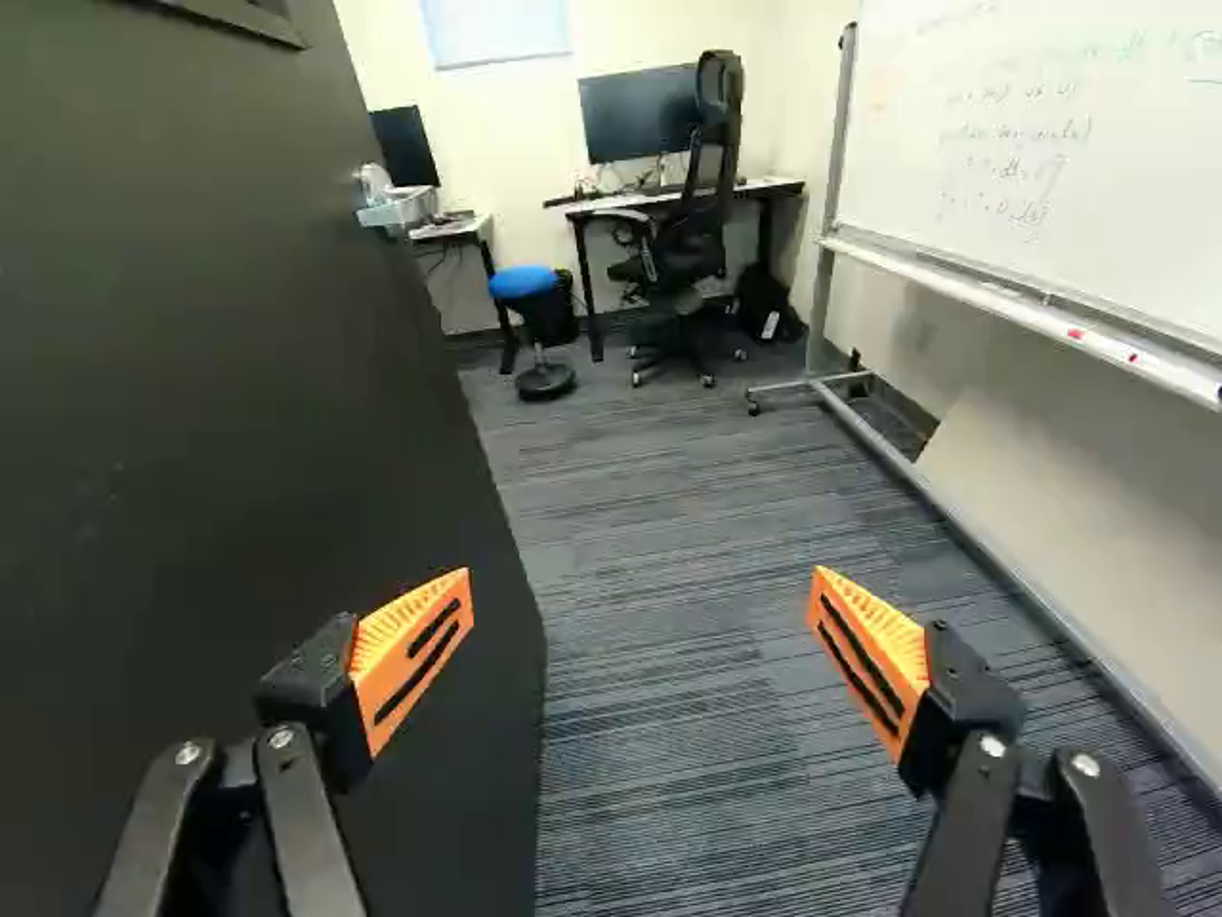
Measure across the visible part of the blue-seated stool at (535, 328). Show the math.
Actual size ≈ 60.8 cm
Edge pixels: (528, 267), (544, 398)
Size in pixels = √((544 - 528)² + (398 - 267)²) = 132 px
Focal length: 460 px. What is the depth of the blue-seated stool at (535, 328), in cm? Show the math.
Depth = focal length × actual size / size in pixels = 460 × 60.8 / 132 = 211.9 cm
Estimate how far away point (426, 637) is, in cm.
15.9
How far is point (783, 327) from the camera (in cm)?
265.5
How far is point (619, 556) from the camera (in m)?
1.43
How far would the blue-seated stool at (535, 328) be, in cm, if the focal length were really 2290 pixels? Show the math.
Depth = focal length × actual size / size in pixels = 2290 × 60.8 / 132 = 1054.8 cm
